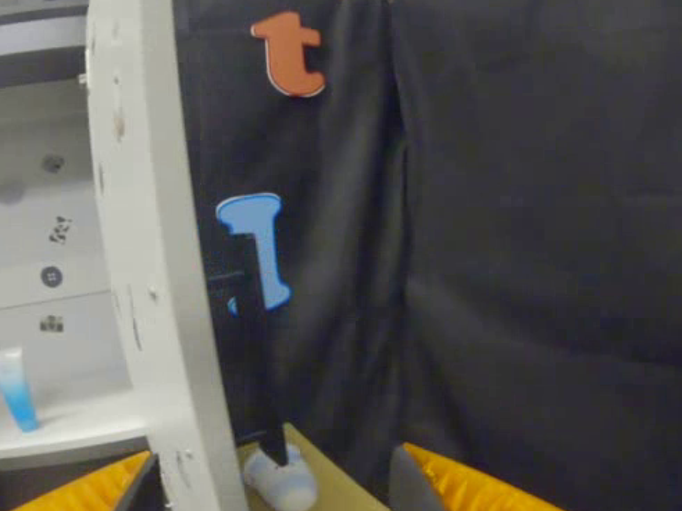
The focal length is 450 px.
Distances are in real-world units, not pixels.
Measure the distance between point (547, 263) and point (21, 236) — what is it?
1005 mm

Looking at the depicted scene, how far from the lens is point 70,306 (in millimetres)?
688

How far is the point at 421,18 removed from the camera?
103.1 centimetres

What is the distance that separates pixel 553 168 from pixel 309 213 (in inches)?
22.73

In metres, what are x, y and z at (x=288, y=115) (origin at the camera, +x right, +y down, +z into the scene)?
(-0.119, -0.389, 1.052)

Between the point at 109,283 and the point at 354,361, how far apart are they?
27.07 inches

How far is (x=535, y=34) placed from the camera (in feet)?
2.56

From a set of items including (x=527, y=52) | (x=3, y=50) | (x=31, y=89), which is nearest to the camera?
(x=3, y=50)

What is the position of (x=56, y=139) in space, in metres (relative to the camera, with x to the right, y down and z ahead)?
(-0.504, -0.252, 0.683)

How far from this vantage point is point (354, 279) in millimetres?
1148

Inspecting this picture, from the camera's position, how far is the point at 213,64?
3.098 feet

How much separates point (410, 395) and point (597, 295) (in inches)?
25.95

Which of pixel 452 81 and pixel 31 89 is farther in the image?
pixel 452 81

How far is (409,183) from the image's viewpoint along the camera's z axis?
46.45 inches

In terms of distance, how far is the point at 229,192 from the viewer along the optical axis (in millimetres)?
981

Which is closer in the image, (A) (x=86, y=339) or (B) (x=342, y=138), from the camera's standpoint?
(A) (x=86, y=339)

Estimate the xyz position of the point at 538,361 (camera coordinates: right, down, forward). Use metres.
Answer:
(0.438, 0.255, 0.907)

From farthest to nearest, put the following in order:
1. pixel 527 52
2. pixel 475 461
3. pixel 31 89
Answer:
pixel 475 461, pixel 527 52, pixel 31 89

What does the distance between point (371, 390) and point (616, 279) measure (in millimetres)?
738

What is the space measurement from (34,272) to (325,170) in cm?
72.2

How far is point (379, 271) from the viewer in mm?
1182

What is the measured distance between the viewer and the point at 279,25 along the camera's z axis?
3.340 ft

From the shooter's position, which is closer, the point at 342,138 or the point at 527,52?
the point at 527,52
